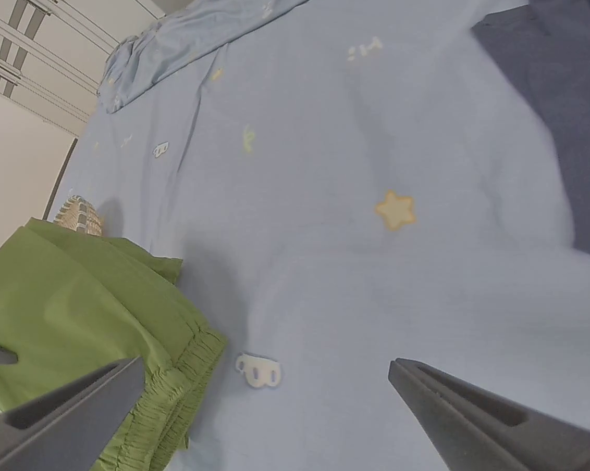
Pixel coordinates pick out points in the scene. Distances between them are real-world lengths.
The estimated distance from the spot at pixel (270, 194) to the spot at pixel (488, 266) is 22.8 centimeters.
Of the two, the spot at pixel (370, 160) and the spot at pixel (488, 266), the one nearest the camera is the spot at pixel (488, 266).
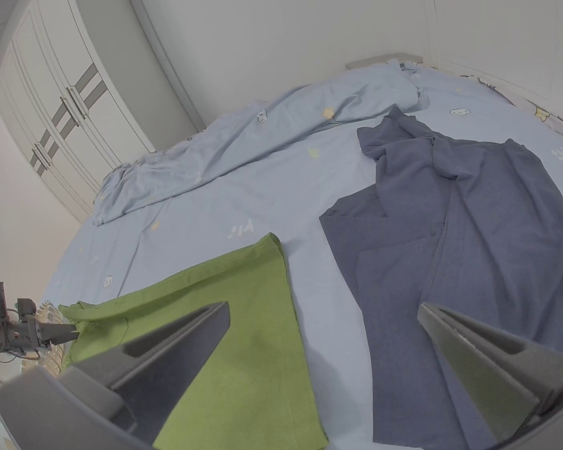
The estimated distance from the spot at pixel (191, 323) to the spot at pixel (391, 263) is 19.8 centimeters.
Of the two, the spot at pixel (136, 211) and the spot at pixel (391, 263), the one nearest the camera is the spot at pixel (391, 263).
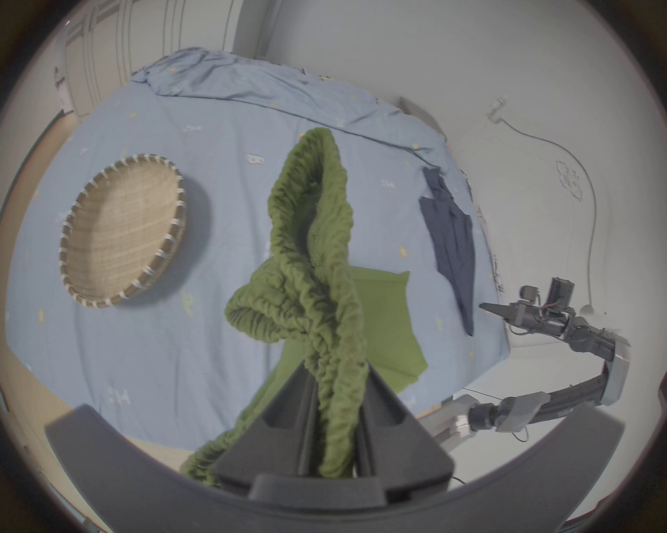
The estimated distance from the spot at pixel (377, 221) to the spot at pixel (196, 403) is 56.1 centimeters.
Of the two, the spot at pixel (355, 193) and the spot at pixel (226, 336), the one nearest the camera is the spot at pixel (226, 336).
